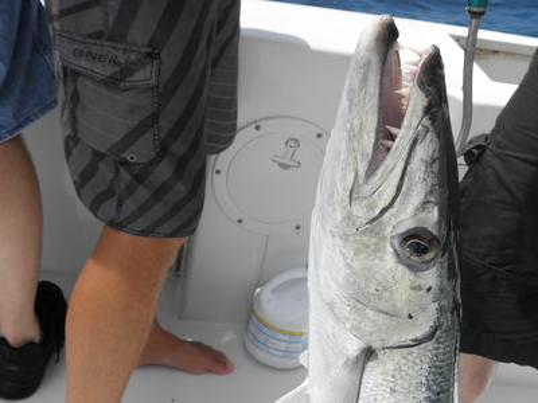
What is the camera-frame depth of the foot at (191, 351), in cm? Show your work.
Opposite edges: (147, 339), (232, 371)
Real span across the view ≈ 17.9 cm
Apparent span = sqrt((232 - 147)^2 + (371 - 339)^2) = 91 px
Focal length ≈ 760 px
Distance = focal length * real span / apparent span = 760 * 17.9 / 91 = 149.5 cm
